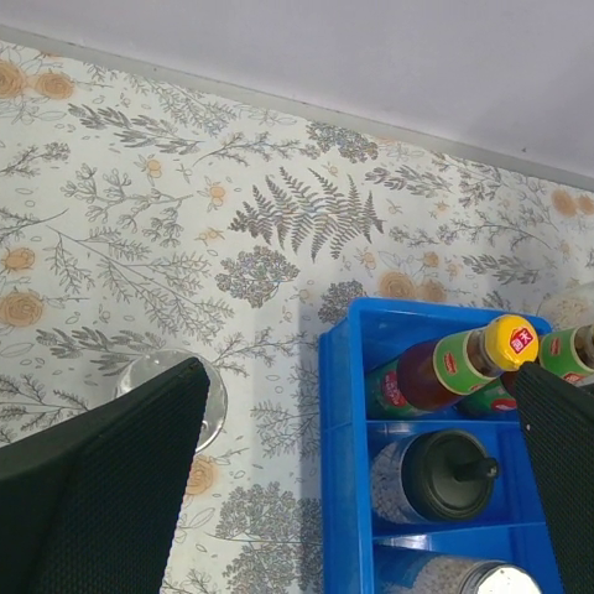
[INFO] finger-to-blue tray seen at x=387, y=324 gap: 293 millimeters.
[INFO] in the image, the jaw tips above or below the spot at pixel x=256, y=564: Above.
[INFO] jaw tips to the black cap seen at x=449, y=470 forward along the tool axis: 60 millimeters.
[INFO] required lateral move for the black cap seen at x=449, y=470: Right.
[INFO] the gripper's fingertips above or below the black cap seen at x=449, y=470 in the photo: Above.
